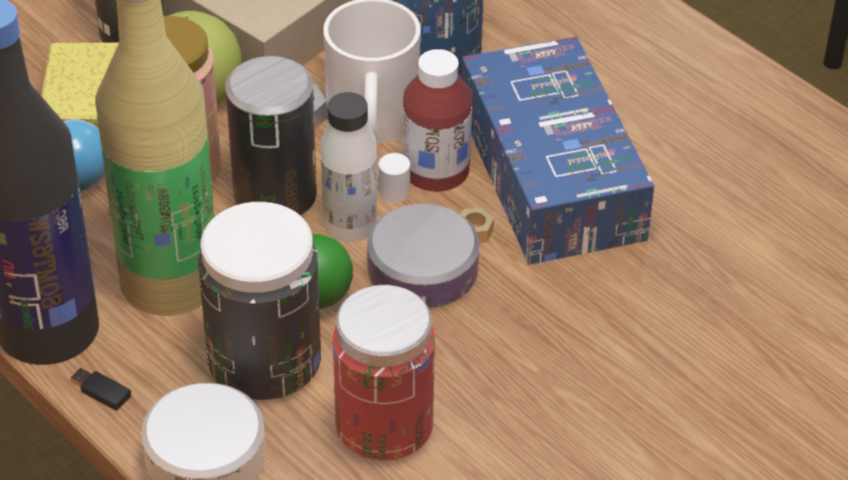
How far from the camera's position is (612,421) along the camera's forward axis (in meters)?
1.51

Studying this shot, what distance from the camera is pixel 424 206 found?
63.41 inches

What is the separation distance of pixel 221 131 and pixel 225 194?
0.07 m

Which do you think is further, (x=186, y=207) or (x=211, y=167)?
(x=211, y=167)

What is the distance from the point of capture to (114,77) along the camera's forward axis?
1.44 metres

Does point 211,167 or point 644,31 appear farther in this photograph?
point 644,31

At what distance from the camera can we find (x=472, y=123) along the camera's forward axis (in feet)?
5.59

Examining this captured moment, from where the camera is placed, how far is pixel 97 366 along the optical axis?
5.053ft

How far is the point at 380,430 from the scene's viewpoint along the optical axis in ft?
4.76

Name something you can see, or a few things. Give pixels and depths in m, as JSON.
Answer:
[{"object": "mug", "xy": [373, 76], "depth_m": 1.650}]

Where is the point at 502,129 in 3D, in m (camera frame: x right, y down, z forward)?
(0.061, -0.086, 1.634)

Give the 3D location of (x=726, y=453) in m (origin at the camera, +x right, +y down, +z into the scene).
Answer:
(0.215, 0.152, 1.489)

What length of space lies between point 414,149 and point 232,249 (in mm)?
250

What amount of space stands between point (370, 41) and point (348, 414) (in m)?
0.40

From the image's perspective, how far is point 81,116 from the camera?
167.3cm

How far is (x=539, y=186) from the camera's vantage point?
1590mm

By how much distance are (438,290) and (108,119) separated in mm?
284

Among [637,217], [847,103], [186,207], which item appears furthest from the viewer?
[847,103]
